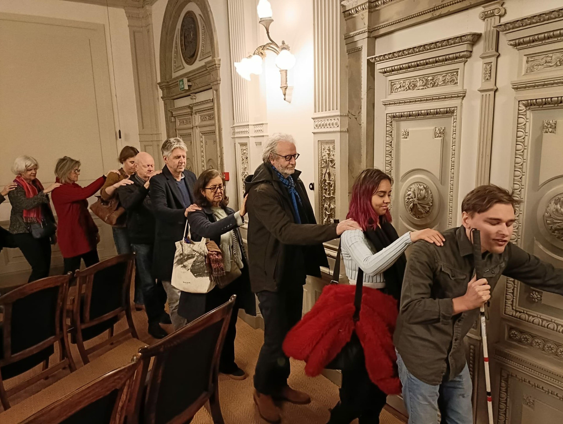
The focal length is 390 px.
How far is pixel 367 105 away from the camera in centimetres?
236

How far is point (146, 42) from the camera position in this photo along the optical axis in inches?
209

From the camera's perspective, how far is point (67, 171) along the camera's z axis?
3.44 m

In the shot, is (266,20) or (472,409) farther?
(266,20)

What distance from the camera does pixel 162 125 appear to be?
5.40 meters

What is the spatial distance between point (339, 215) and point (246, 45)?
1705 millimetres

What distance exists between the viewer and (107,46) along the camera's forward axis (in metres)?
5.23

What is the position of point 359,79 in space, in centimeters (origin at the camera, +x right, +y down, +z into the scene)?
(48, -81, 238)

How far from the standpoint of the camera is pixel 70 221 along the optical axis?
3.61m

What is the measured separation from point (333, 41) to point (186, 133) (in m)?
2.76

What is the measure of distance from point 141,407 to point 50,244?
123 inches

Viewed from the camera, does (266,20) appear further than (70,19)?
No

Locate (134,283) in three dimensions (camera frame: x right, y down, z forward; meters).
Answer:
(-1.58, 0.77, 4.20)

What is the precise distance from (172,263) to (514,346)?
217 centimetres

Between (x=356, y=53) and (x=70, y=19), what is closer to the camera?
(x=356, y=53)

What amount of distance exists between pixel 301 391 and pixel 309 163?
5.21ft

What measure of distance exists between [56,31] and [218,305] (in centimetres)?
439

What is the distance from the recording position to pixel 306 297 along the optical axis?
3.11 meters

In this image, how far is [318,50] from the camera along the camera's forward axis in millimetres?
2582

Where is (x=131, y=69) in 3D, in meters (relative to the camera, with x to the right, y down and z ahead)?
(-2.06, -1.95, 5.35)

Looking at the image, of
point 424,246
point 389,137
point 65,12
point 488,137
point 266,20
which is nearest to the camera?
point 424,246

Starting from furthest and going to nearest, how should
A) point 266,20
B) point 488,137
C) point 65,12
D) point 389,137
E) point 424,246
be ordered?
point 65,12 → point 266,20 → point 389,137 → point 488,137 → point 424,246

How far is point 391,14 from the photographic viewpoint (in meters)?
2.13
